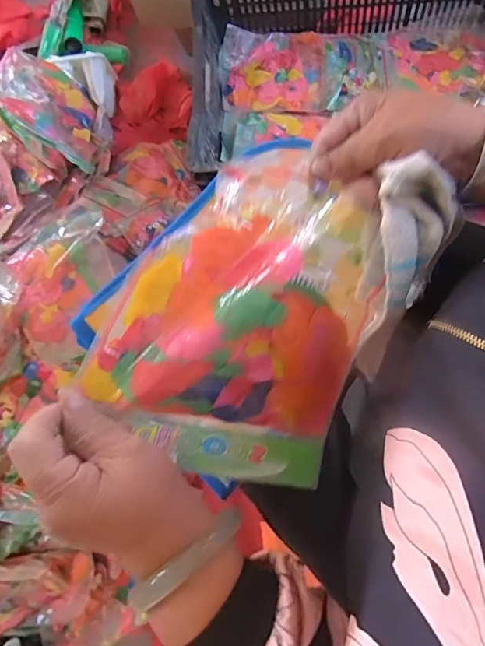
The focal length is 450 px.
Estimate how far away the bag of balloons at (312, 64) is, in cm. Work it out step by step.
Edge pixels: (220, 68), (386, 79)
Physical size ≈ 32.8 cm
Size in pixels = √((386 - 220)² + (79 - 68)²) = 166 px
Distance from the camera = focal length · physical size / size in pixels = 450 · 32.8 / 166 = 88.9 cm
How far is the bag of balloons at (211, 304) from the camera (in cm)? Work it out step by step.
Edge pixels: (260, 153), (260, 484)
Physical size ≈ 22.4 cm
Size in pixels = 484 - 153 = 331 px
Distance from the camera = focal length · physical size / size in pixels = 450 · 22.4 / 331 = 30.5 cm
